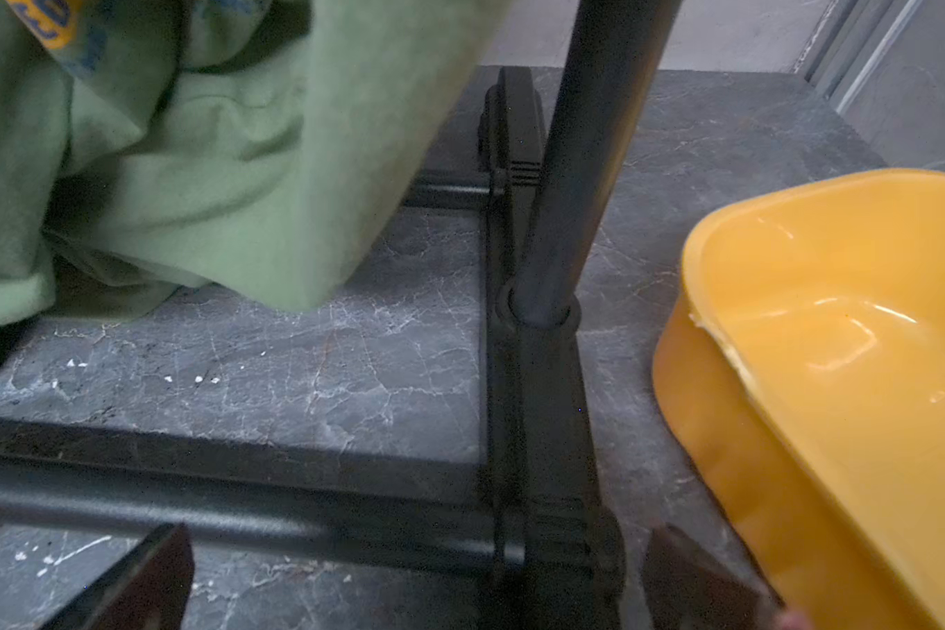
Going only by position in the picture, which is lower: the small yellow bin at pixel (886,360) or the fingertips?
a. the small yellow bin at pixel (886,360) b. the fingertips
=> b
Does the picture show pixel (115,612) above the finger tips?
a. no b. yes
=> a
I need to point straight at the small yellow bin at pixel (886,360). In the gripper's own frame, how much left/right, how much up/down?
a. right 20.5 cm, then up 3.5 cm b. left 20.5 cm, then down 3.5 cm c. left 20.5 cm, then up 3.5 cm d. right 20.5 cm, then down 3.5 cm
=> d
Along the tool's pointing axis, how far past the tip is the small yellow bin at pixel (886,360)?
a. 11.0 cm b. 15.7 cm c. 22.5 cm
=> a
